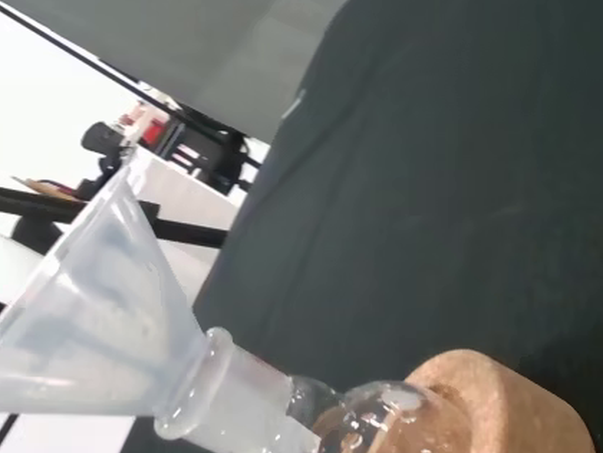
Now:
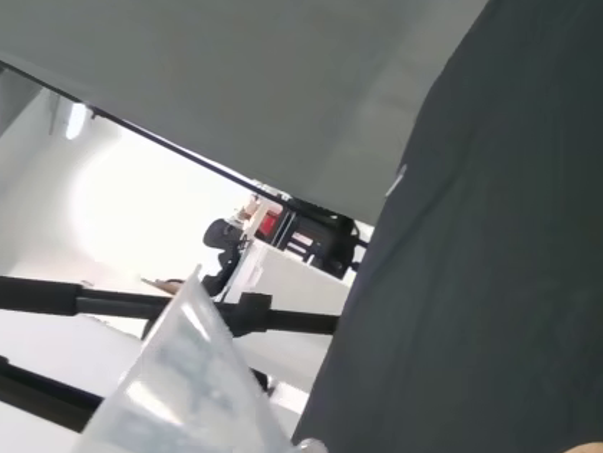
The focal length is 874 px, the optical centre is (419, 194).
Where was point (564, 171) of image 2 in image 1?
[459, 112]
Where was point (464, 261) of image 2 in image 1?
[357, 186]
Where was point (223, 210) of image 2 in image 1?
[103, 115]
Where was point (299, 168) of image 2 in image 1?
[192, 79]
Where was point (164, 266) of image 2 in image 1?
[37, 166]
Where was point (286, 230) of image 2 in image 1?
[172, 141]
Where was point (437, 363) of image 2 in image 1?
[323, 279]
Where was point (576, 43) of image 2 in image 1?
out of view
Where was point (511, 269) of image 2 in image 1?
[401, 198]
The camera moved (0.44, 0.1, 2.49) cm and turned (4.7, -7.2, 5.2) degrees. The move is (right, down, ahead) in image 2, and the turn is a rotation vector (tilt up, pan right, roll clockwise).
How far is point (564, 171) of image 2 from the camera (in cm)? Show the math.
Same point in image 1: (459, 112)
Lens distortion: small
With the camera's turn undone = (459, 112) rotated by (-4.7, 7.2, -5.2) degrees = (565, 175)
Parallax in y = 175 - 171 = 4 px, too small to triangulate
Depth ≈ 41.0 cm
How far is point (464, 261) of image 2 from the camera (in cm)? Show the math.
Same point in image 1: (357, 186)
Lens distortion: small
With the camera's turn undone = (357, 186) rotated by (-4.7, 7.2, -5.2) degrees = (470, 258)
Parallax in x = 470 - 464 = 6 px, too small to triangulate
Depth ≈ 49.4 cm
